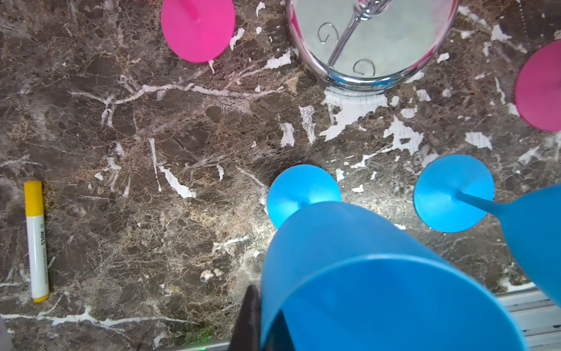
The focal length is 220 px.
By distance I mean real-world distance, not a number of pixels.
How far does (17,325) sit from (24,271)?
0.077m

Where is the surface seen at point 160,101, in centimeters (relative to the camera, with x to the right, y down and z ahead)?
(-12.8, -7.3, 22.1)

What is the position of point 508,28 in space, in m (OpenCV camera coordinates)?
(0.202, -0.124, 0.219)

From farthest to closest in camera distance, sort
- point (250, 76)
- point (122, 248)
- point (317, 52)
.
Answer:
point (122, 248) > point (250, 76) > point (317, 52)

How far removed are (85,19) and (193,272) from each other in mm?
279

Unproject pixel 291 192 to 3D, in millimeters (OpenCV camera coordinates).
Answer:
(10, 15, 226)

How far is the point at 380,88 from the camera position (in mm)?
211

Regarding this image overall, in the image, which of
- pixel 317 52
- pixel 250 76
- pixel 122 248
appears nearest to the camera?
pixel 317 52

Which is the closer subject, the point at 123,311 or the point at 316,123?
the point at 316,123

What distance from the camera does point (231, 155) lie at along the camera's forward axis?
0.760 ft

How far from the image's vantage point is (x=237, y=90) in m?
0.222

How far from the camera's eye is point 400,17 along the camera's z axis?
0.197m

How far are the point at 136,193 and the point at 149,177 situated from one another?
0.025m

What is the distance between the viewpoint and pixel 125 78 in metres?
0.217

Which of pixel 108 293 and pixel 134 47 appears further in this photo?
pixel 108 293

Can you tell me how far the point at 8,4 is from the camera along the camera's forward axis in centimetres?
20.3

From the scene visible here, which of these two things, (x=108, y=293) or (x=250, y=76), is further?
(x=108, y=293)

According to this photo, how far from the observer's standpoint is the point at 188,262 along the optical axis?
0.250 m

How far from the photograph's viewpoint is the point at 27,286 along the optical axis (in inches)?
9.92

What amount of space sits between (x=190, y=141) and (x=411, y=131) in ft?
0.735

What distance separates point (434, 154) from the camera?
0.236 metres

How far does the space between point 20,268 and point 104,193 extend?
0.509 ft

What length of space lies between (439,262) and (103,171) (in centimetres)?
29.6
